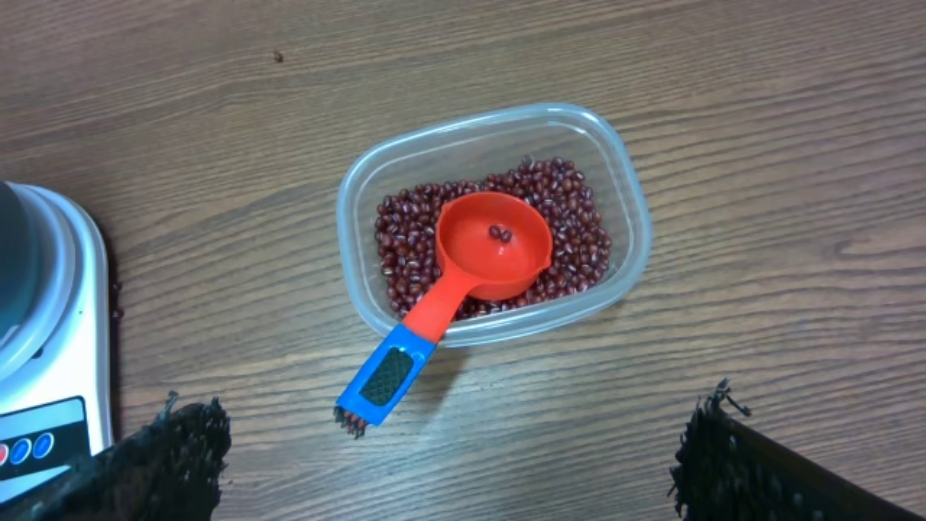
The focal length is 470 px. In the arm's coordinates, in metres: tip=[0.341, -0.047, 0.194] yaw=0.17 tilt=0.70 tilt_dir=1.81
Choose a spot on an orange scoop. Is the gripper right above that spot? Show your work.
Orange scoop: at (512, 265)
Where the gripper would land: (478, 401)
Error right in the picture ≈ 0.020 m
Error up in the picture ≈ 0.078 m
Picture right, in the arm's axes = (cos(yaw), sin(yaw)) = (cos(0.17), sin(0.17)) = (0.986, 0.169)
Picture up, in the arm's axes = (-sin(yaw), cos(yaw)) = (-0.169, 0.986)
Move = error right × picture right + error up × picture up = 0.020 × (0.986, 0.169) + 0.078 × (-0.169, 0.986) = (0.007, 0.080) m
New position = tip + move = (0.341, -0.047) + (0.007, 0.080) = (0.348, 0.033) m
Length of the move = √(0.007² + 0.080²) = 0.080 m
Lined up (within 0.02 m)? 0.080 ≥ 0.02, so no
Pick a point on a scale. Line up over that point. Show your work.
Scale: at (55, 424)
Where the gripper would land: (478, 401)
Error right in the picture ≈ -0.260 m
Error up in the picture ≈ -0.016 m
Picture right, in the arm's axes = (cos(yaw), sin(yaw)) = (cos(0.17), sin(0.17)) = (0.986, 0.169)
Picture up, in the arm's axes = (-sin(yaw), cos(yaw)) = (-0.169, 0.986)
Move = error right × picture right + error up × picture up = -0.260 × (0.986, 0.169) + (-0.016) × (-0.169, 0.986) = (-0.254, -0.060) m
New position = tip + move = (0.341, -0.047) + (-0.254, -0.060) = (0.087, -0.107) m
Length of the move = √((-0.254)² + (-0.060)²) = 0.261 m
Lined up already (within 0.02 m)? 0.261 ≥ 0.02, so no
